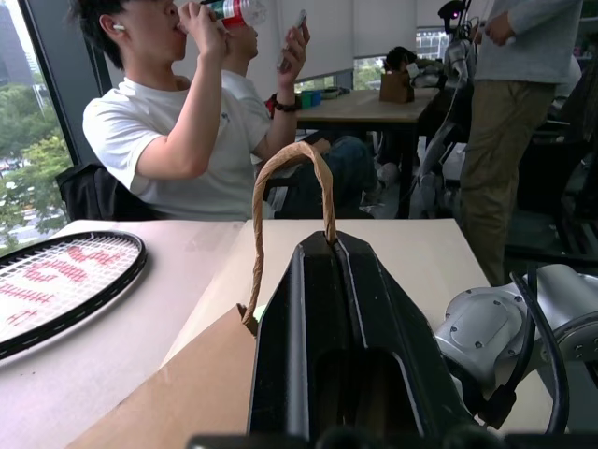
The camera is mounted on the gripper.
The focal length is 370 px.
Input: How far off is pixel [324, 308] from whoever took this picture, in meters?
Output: Approx. 0.066 meters
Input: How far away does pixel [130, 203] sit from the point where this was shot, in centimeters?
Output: Approx. 93.9 centimeters
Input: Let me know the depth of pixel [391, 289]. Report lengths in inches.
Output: Approx. 2.8 inches
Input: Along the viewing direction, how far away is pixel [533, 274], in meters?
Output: Approx. 0.271 meters
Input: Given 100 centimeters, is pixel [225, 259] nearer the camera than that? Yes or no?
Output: Yes
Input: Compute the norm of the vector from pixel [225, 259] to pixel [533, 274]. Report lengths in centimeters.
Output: Approx. 43.9 centimeters
